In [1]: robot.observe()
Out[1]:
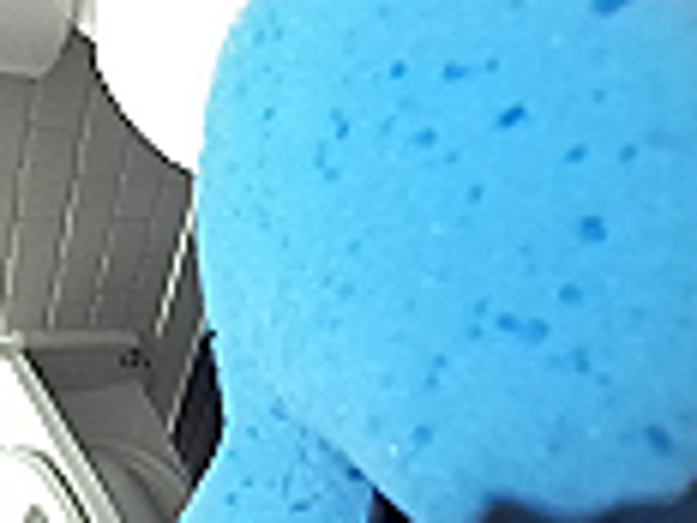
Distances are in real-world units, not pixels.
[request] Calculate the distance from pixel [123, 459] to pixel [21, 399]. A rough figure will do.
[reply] The direct distance between pixel [123, 459] and pixel [21, 399] works out to 0.21 metres.
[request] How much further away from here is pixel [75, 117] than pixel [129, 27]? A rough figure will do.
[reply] Compared with pixel [129, 27], pixel [75, 117] is farther from the lens by 0.37 metres.
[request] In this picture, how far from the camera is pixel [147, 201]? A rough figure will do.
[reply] Pixel [147, 201] sits 1.00 metres from the camera.
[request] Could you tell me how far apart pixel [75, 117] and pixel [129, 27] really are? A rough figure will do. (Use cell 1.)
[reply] Straight-line distance, pixel [75, 117] to pixel [129, 27]: 0.44 metres.
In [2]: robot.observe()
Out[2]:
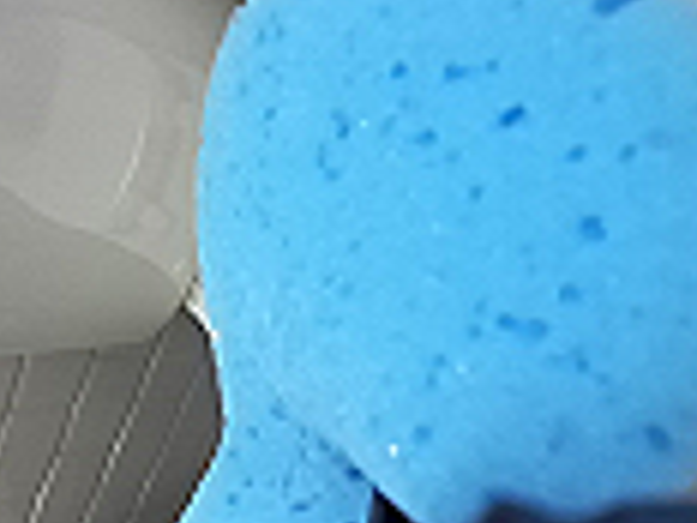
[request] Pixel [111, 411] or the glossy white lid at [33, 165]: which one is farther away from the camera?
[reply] Looking at pixel [111, 411] and the glossy white lid at [33, 165], the one further back is pixel [111, 411].
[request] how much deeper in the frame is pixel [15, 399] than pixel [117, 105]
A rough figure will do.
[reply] The depth offset of pixel [15, 399] relative to pixel [117, 105] is 0.26 metres.
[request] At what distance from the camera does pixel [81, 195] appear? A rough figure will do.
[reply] The range from the camera to pixel [81, 195] is 0.38 metres.
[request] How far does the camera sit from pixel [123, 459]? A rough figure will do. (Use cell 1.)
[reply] The camera sees pixel [123, 459] at a depth of 0.95 metres.
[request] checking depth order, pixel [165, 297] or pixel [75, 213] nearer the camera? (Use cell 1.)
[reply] Measured from the camera, the closer of pixel [165, 297] and pixel [75, 213] is pixel [75, 213].
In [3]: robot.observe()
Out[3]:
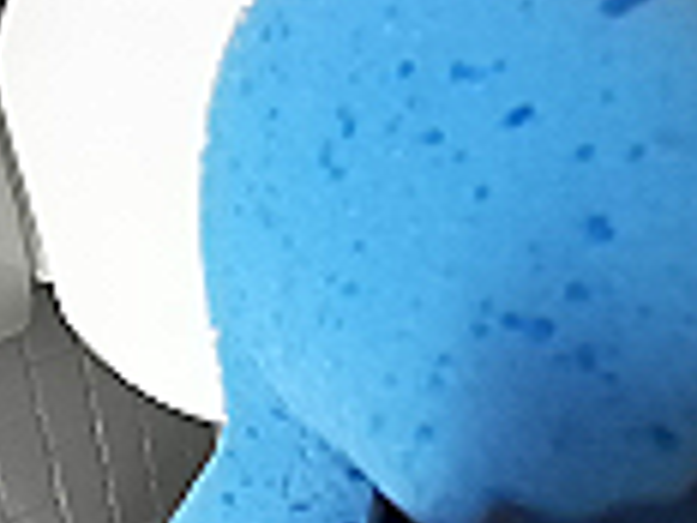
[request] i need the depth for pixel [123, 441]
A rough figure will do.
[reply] From the lens, pixel [123, 441] is about 0.95 metres away.
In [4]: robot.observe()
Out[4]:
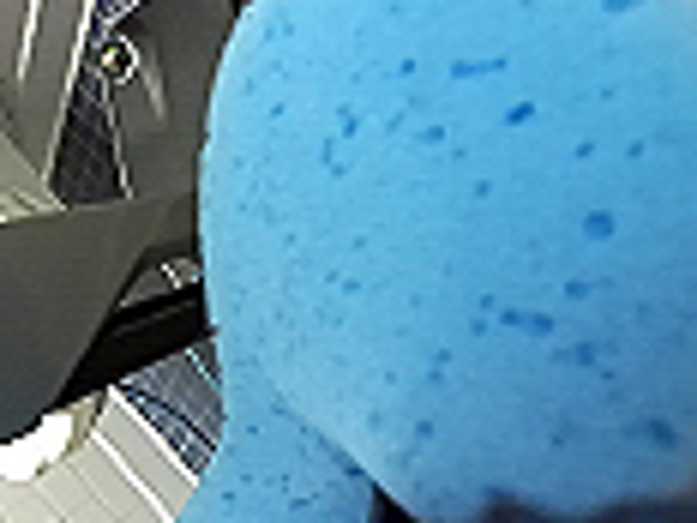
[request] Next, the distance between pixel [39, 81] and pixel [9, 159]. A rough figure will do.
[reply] The 3D distance between pixel [39, 81] and pixel [9, 159] comes to 0.16 metres.
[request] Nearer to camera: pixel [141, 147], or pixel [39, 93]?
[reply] Checking pixel [141, 147] against pixel [39, 93], the one with less depth is pixel [141, 147].
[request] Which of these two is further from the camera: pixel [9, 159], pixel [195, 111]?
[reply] Between pixel [9, 159] and pixel [195, 111], the more distant from the lens is pixel [9, 159].
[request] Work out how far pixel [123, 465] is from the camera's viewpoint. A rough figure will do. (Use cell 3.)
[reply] From the lens, pixel [123, 465] is about 0.95 metres away.
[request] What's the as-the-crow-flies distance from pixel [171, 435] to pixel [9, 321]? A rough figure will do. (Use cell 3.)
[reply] The distance of pixel [171, 435] from pixel [9, 321] is about 0.50 metres.
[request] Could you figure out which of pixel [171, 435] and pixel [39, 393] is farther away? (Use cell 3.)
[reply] Measured from the camera, the farther of pixel [171, 435] and pixel [39, 393] is pixel [171, 435].
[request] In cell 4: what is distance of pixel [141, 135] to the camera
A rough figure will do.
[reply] The z-distance from the camera to pixel [141, 135] is 0.63 metres.
